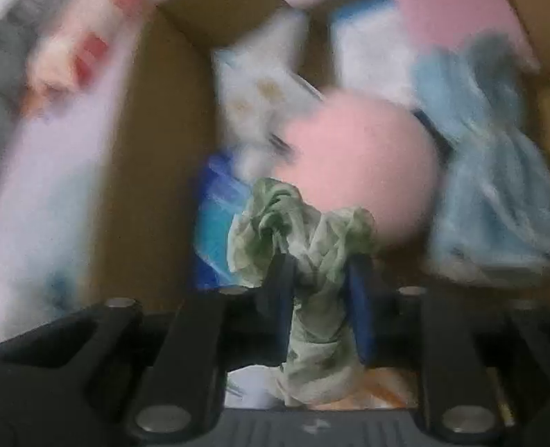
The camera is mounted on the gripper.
depth at the spot at pixel (x=326, y=289): 13.5 cm.
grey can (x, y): Grey can not found.
the spot at pixel (x=173, y=86) vs the spot at pixel (x=500, y=15) closest: The spot at pixel (x=500, y=15).
